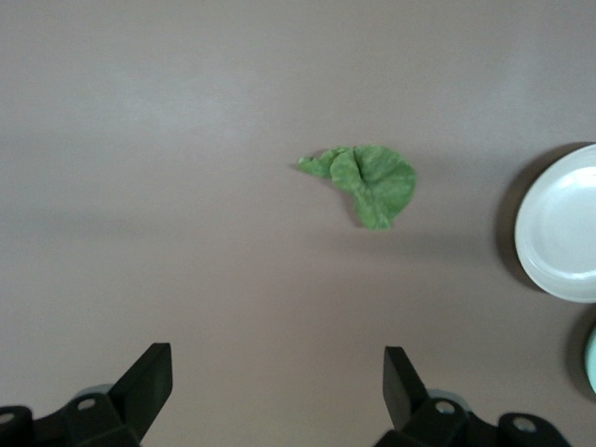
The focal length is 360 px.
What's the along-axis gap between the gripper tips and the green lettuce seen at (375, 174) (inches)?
Approx. 11.2in.
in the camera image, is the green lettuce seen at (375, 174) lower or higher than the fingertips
The green lettuce seen at (375, 174) is higher in the camera image.
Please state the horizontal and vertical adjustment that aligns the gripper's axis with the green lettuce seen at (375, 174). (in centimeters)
Go 10.1cm to the right and 10.2cm up.
